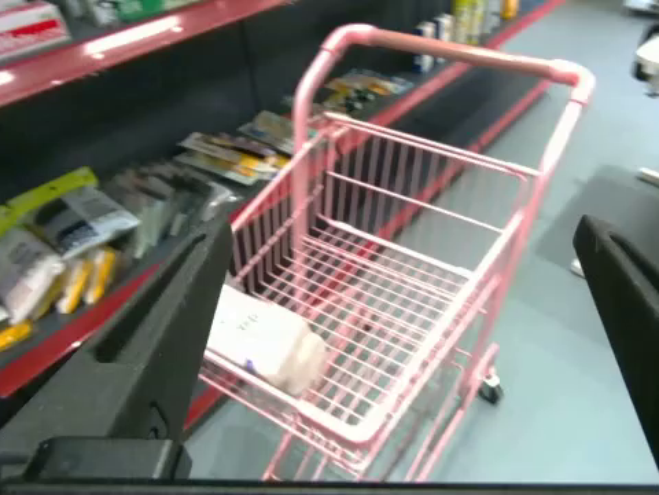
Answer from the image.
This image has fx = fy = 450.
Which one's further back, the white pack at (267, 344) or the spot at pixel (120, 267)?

The spot at pixel (120, 267).

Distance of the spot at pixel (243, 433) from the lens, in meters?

About 1.166 m.

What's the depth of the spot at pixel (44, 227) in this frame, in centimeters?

About 88.2 cm.

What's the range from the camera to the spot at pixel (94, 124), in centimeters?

About 100.7 cm.

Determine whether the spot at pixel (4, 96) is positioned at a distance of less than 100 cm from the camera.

Yes.

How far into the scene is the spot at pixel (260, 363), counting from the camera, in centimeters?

About 48.9 cm.

